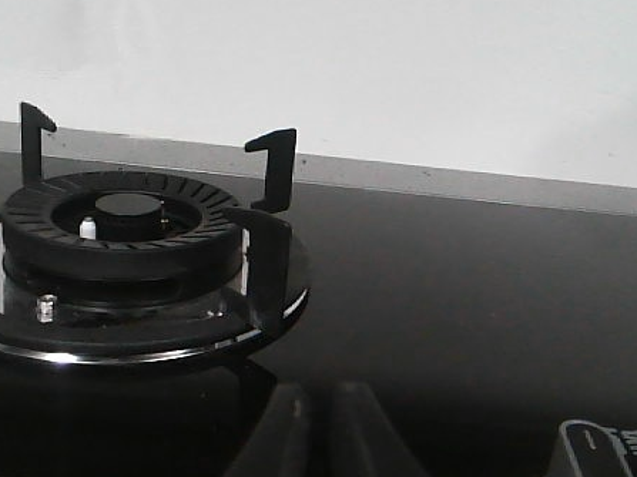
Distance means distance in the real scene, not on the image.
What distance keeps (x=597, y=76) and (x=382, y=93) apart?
0.176 meters

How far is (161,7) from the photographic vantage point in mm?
554

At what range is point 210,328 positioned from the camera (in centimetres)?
28.7

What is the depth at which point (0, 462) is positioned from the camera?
0.221 metres

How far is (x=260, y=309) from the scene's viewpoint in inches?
11.29

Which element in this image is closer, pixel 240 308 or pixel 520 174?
pixel 240 308

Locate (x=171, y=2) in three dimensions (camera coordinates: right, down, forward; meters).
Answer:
(-0.115, -0.185, 0.552)

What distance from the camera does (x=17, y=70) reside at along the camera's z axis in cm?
57.2

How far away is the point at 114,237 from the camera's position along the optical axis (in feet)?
1.052

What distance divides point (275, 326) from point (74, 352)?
7.8 cm

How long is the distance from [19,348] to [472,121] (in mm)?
426

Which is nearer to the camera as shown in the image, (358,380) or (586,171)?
(358,380)

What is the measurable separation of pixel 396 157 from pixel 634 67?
204 mm

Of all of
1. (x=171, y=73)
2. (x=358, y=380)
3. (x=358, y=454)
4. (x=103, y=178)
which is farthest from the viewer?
(x=171, y=73)

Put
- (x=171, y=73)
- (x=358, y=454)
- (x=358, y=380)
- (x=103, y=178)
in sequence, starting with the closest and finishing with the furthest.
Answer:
(x=358, y=454) < (x=358, y=380) < (x=103, y=178) < (x=171, y=73)

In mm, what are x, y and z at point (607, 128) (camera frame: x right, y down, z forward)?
(244, -92, 593)

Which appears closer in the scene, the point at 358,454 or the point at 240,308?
the point at 358,454

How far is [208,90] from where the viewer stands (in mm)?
579

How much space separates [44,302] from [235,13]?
1.117 ft

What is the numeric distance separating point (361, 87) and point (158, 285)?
1.083 ft

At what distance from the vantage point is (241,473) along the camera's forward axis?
0.276 feet

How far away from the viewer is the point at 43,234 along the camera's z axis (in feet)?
0.978

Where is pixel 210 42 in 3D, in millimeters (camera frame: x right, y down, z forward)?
(-87, -157, 564)
